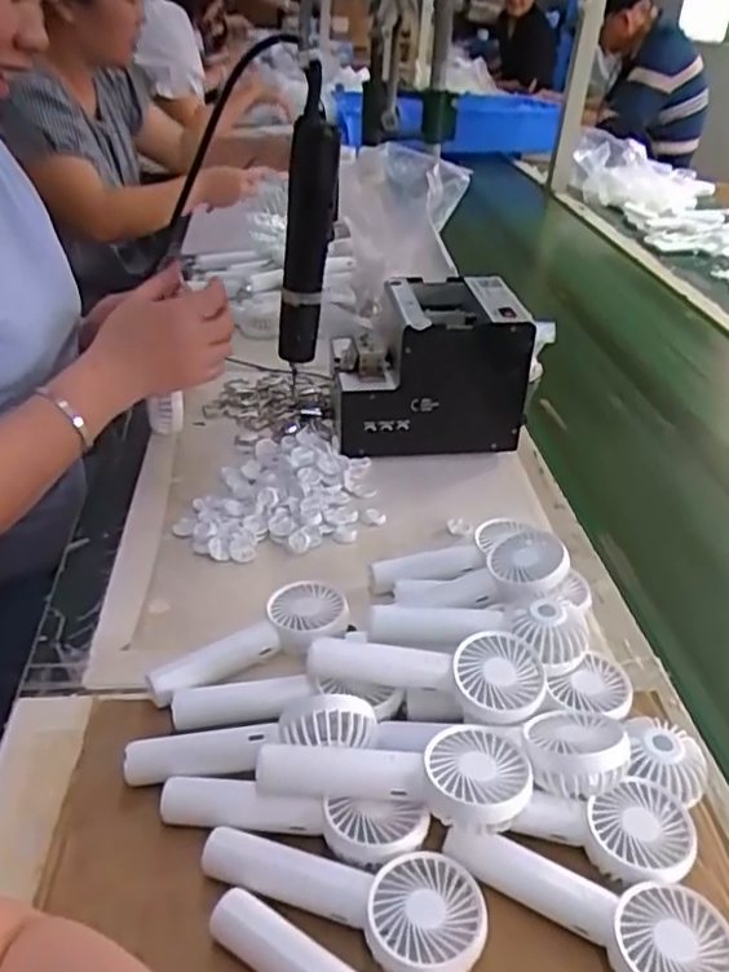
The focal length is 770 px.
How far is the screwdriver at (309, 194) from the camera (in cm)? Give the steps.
Edge pixels: (319, 61), (300, 364)
Physical size parallel to the image plane: about 25.0 cm
Apparent size = sqrt((319 - 300)^2 + (364 - 61)^2) = 304 px
Distance from the camera = focal length * physical size / apparent size = 770 * 25.0 / 304 = 63.3 cm
